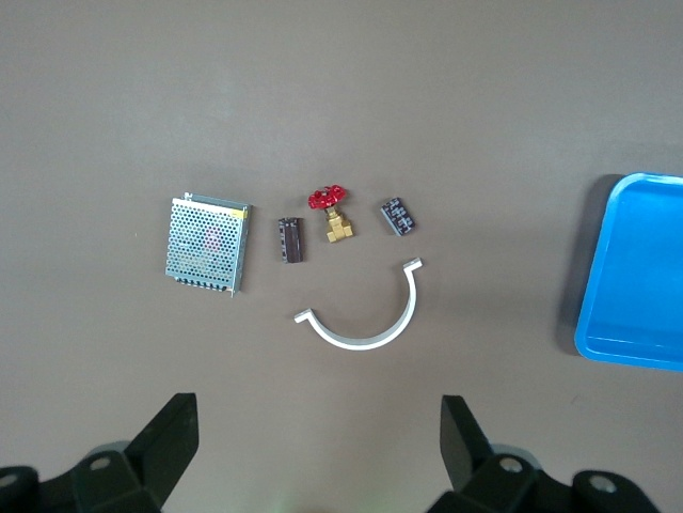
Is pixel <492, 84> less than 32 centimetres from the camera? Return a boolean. False
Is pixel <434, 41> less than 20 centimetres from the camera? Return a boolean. False
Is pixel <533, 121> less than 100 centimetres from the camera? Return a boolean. True
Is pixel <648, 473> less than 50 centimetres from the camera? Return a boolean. False
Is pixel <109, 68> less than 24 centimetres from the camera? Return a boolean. False
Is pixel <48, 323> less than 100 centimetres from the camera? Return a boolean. True
